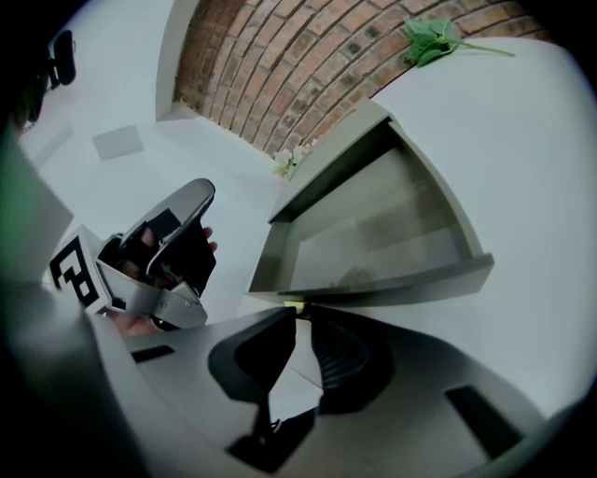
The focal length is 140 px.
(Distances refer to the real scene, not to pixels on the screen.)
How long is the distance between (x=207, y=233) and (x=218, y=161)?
0.44m

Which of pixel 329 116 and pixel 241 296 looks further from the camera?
pixel 241 296

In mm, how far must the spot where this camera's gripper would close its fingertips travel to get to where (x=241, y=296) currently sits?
474

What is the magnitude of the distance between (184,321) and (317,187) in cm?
21.6

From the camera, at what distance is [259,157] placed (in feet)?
1.80

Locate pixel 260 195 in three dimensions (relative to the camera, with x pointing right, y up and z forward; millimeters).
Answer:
(-167, 163, 519)

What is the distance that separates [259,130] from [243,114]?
9.2cm

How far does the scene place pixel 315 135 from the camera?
456 millimetres

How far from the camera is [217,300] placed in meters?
0.44

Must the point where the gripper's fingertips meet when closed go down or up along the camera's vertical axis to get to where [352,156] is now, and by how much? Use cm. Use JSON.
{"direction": "up", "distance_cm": 13.9}

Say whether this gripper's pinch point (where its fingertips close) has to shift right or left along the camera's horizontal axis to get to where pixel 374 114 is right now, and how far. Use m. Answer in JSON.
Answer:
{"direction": "right", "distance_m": 0.077}

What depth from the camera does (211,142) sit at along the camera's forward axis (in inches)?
17.41

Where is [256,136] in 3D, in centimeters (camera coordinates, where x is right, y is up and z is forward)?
(-20.1, 42.4, 50.0)

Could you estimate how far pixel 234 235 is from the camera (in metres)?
0.50

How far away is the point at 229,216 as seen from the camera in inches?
18.92

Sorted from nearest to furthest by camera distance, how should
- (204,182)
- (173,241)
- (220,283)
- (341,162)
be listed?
(173,241) → (204,182) → (341,162) → (220,283)

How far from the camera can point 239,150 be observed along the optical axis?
0.50 meters

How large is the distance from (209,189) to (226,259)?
433 mm

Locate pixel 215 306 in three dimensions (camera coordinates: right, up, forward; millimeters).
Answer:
(-315, -244, 422)

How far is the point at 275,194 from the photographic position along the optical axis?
556 millimetres

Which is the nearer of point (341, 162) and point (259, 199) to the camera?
point (341, 162)

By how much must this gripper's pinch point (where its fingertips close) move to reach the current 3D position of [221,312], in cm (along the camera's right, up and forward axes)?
(-28.8, -21.4, 32.2)

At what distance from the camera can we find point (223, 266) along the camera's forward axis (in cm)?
47.9

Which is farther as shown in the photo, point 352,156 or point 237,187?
point 237,187

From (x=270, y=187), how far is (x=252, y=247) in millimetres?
255

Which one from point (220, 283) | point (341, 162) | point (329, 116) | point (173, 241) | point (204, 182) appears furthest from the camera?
point (220, 283)

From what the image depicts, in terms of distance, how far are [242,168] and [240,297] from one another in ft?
1.63
